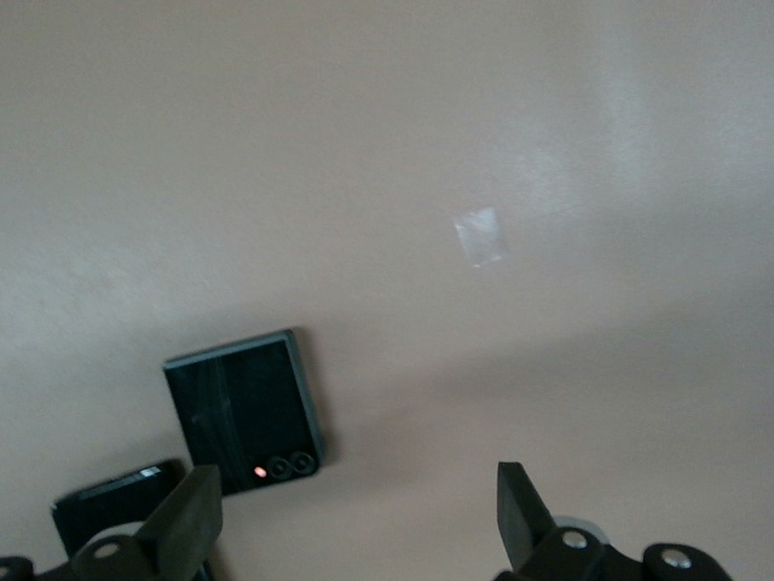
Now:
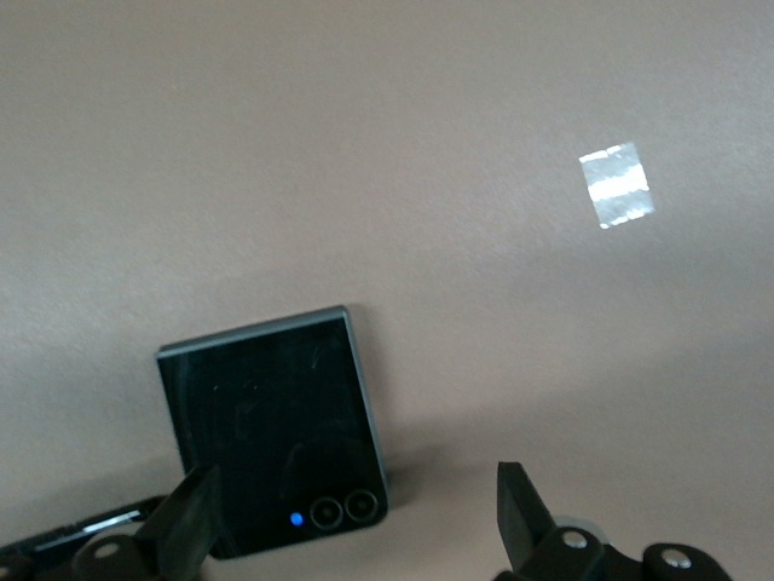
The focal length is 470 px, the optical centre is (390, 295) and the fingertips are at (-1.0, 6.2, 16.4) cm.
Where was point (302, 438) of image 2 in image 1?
[260, 419]
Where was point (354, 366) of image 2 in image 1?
[293, 372]
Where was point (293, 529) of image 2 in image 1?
[258, 478]
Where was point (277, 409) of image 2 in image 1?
[244, 401]
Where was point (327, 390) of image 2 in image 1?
[276, 387]
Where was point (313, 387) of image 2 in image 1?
[266, 386]
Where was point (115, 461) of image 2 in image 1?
[140, 434]
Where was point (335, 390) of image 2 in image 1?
[281, 387]
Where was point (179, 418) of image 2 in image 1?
[181, 409]
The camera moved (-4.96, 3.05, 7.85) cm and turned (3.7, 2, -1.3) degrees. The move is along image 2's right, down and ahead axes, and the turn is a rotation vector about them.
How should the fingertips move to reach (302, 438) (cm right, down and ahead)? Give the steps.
In image 1: (260, 419)
Lens distortion: small
With the camera's turn undone = (260, 419) rotated by (-3.7, -2, 1.3) degrees = (236, 450)
Disparity in x = 236 - 302 = -66 px
Pixels from centre = 236 - 390 = -154 px
Depth = (focal length * move right - pixels from centre * move ahead) / disparity = (470 * (-4.96) - (-154) * 7.85) / (-66) = (-2331.2 - (-1208.9)) / (-66) = -1122.3 / (-66) = 17.0 cm
Right of the camera = (x - centre x) * depth / focal length = (302 - 390) * 17.0 / 470 = -3.2 cm
Down from the camera = (y - centre y) * depth / focal length = (438 - 295) * 17.0 / 470 = 5.2 cm
From the fingertips = (right, down, depth) - fingertips = (-3.2, 5.2, 17.0) - (-1.0, 6.2, 16.4) = (-2.2, -1.0, 0.6) cm
Between the fingers? maybe
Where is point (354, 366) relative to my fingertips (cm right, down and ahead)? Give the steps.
In image 1: (293, 372)
Lens distortion: small
With the camera's turn undone = (293, 372) rotated by (-3.7, -2, 1.3) degrees = (272, 402)
Disparity in x = 272 - 354 = -82 px
Pixels from centre = 272 - 390 = -118 px
Depth = (focal length * move right - pixels from centre * move ahead) / disparity = (470 * (-4.96) - (-118) * 7.85) / (-82) = (-2331.2 - (-926.3)) / (-82) = -1404.9 / (-82) = 17.1 cm
Right of the camera = (x - centre x) * depth / focal length = (354 - 390) * 17.1 / 470 = -1.3 cm
Down from the camera = (y - centre y) * depth / focal length = (366 - 295) * 17.1 / 470 = 2.6 cm
From the fingertips = (right, down, depth) - fingertips = (-1.3, 2.6, 17.1) - (-1.0, 6.2, 16.4) = (-0.3, -3.6, 0.7) cm
Between the fingers? no
